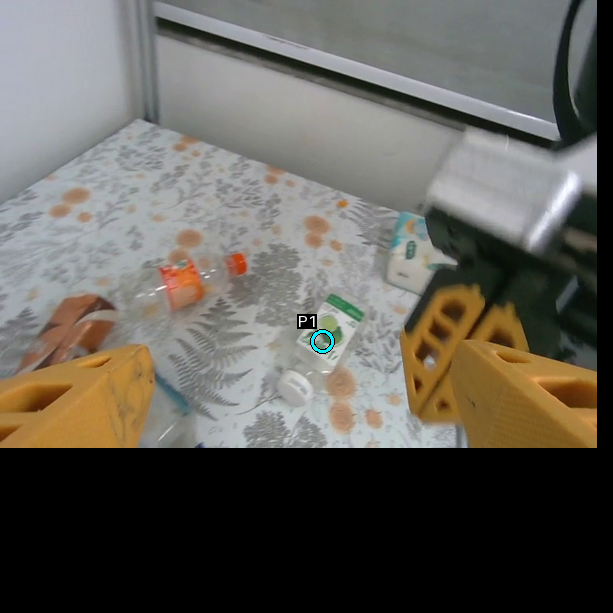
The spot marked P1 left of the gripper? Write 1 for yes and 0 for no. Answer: 0
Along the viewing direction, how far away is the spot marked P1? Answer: 0.440 m
